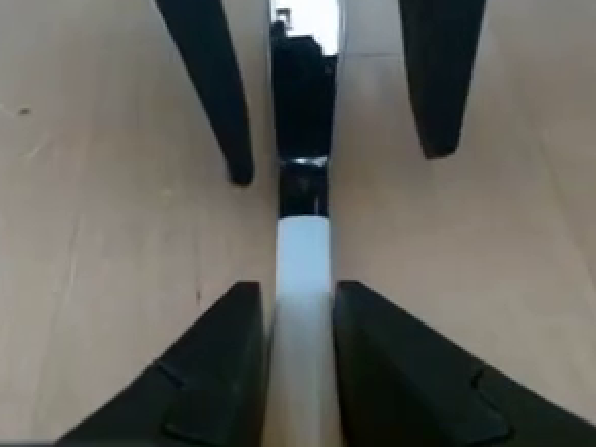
What's the depth to the surface at (364, 427)? [inches] A rough figure will do.
4 in.
Give the depth of the surface at (545, 239) relative to the camera. [inches] A rough figure will do.
4 in.
Quick sanity check: the surface at (29, 152) more than 2 in out from the camera? Answer yes or no.
Yes.
